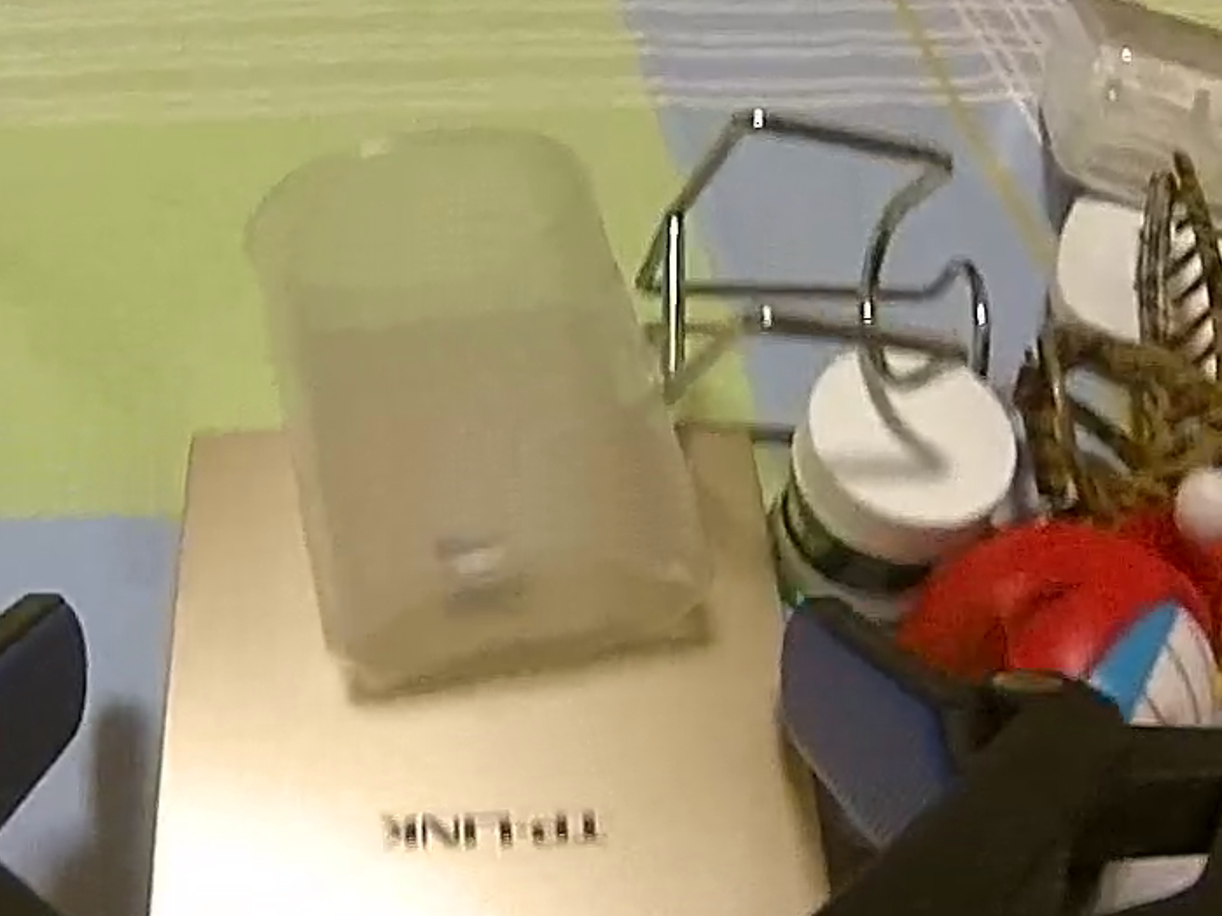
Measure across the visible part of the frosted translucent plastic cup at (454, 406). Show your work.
Real span ≈ 5.1 cm
Edge pixels: (289, 439), (651, 367)
Apparent span = √((651 − 289)² + (439 − 367)²) = 369 px
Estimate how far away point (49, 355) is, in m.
0.218
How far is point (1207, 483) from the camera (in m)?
0.145
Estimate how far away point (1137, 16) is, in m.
0.243
